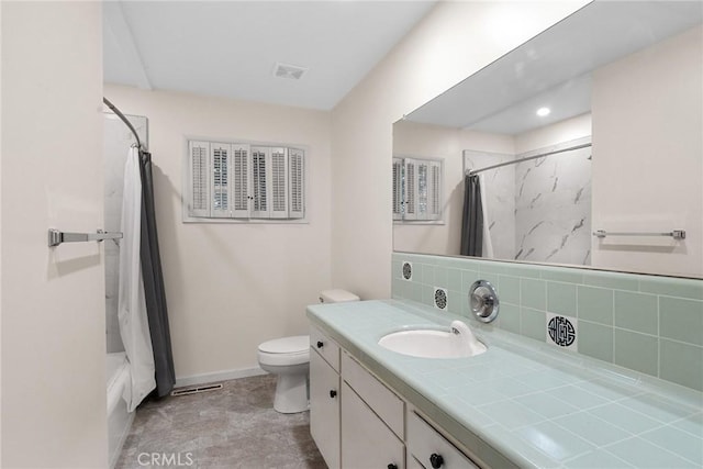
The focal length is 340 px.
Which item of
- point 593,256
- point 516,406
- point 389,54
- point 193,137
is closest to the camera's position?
point 516,406

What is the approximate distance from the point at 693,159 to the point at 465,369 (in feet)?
2.65

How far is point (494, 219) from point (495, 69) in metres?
0.64

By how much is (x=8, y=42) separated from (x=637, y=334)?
1.66m

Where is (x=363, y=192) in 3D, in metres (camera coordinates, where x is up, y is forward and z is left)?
(0.32, 2.63, -0.09)

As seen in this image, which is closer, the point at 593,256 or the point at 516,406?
the point at 516,406

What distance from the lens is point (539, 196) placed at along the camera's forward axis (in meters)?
1.33

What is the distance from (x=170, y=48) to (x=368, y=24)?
4.20ft

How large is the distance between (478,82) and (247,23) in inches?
52.6

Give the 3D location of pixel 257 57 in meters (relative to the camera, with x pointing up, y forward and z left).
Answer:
(1.20, 2.30, 0.64)

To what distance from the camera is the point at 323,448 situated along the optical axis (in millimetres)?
1716

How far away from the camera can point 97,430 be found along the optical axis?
1.25 metres

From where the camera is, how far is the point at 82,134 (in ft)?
3.67

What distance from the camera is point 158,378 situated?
8.29 ft

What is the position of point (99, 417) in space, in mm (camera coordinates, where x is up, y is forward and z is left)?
(-692, 1282, 951)

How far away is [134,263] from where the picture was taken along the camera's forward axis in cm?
233

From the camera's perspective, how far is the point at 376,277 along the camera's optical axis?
8.02 feet

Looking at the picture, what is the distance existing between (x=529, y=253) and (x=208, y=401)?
2477 millimetres

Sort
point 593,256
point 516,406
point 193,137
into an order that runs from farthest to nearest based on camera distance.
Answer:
point 193,137, point 593,256, point 516,406

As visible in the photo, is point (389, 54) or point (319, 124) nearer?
point (389, 54)

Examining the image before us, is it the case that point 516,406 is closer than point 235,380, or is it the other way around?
point 516,406

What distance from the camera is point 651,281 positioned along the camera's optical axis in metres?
0.92

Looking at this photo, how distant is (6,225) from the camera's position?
2.25ft
